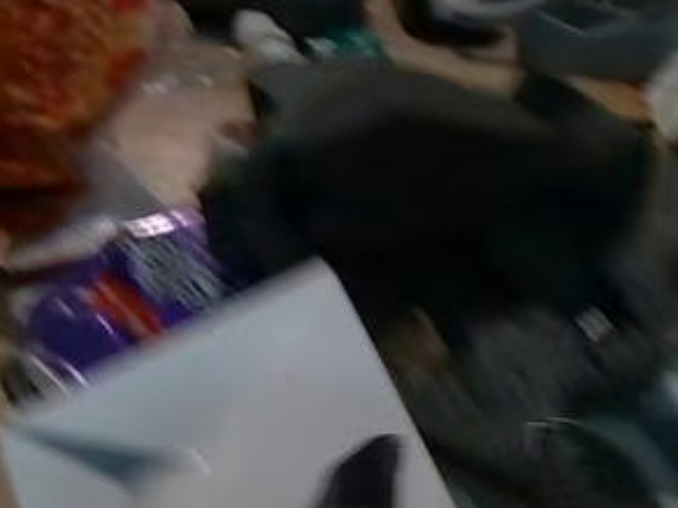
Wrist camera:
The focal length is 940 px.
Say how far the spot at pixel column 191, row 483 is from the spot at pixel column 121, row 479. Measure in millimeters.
25 mm
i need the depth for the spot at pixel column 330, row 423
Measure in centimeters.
14.0 cm
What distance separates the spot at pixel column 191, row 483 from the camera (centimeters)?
14.4 cm
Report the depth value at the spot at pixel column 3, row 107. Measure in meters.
0.309 m
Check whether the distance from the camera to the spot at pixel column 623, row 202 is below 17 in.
yes
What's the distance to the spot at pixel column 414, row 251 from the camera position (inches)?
7.9 in
